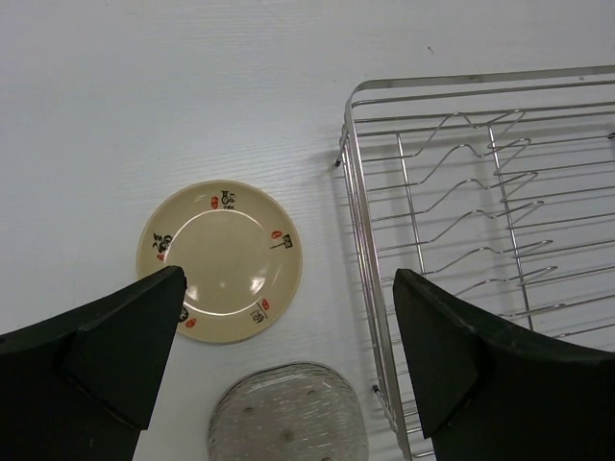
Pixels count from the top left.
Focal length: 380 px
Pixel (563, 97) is 0 mm above the tabletop.
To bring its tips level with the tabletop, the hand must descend 228 mm.
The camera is 377 mm above the tabletop.
